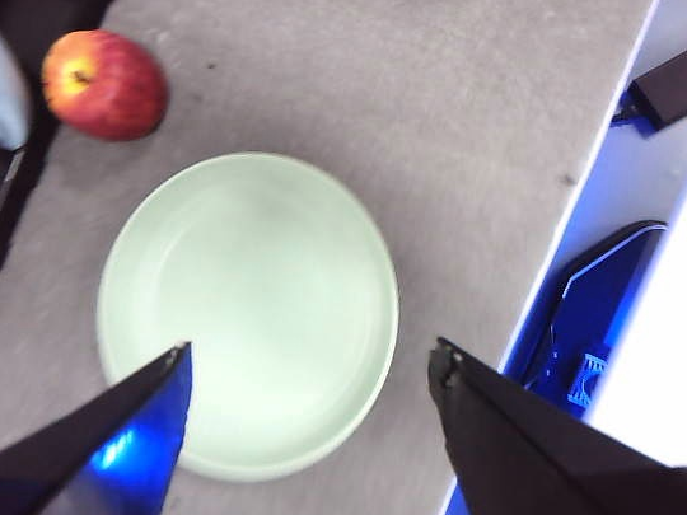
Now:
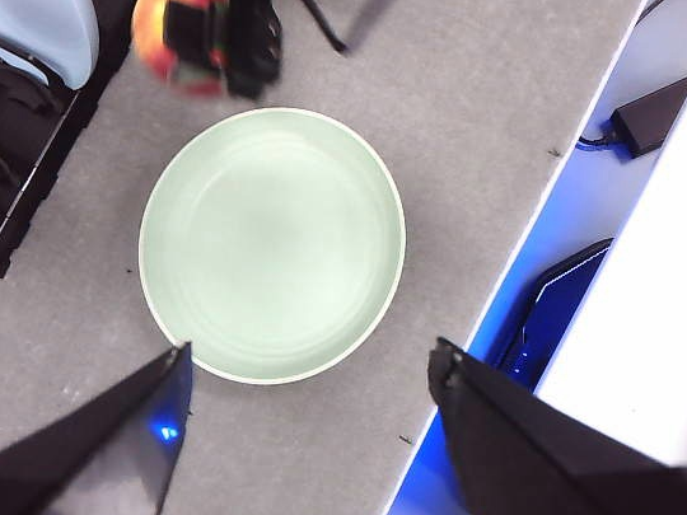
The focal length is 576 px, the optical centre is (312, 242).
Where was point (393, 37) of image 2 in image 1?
[366, 56]
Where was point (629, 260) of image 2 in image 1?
[667, 303]
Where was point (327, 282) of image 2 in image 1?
[314, 350]
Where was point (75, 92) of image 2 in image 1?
[13, 152]
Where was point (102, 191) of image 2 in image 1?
[60, 258]
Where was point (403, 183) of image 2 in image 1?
[392, 228]
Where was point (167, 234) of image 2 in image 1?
[131, 306]
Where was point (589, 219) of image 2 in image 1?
[614, 200]
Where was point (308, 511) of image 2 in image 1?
out of view
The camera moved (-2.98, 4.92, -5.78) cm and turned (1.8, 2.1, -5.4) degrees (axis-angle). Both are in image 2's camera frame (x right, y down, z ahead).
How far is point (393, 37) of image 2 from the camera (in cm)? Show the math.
In image 1: (366, 56)
Lens distortion: small
With the camera's turn undone = (366, 56) rotated by (-1.8, -2.1, 5.4) degrees = (361, 81)
Shift in y = 81 − 37 = 44 px
Pixels from centre = 81 − 242 = -161 px
Depth = (focal length × move down − pixels from centre × move ahead) ÷ shift = (576 × 4.92 − (-161) × (-5.78)) ÷ 44 = (2833.92 − 930.58) ÷ 44 = 1903.34 ÷ 44 = 43.3 cm
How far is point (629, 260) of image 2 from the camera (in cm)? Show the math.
In image 1: (667, 303)
Lens distortion: small
With the camera's turn undone = (667, 303) rotated by (-1.8, -2.1, 5.4) degrees = (632, 352)
Shift in y = 352 − 260 = 92 px
Pixels from centre = 352 − 242 = 110 px
Depth = (focal length × move down − pixels from centre × move ahead) ÷ shift = (576 × 4.92 − 110 × (-5.78)) ÷ 92 = (2833.92 − (-635.8)) ÷ 92 = 3469.72 ÷ 92 = 37.7 cm
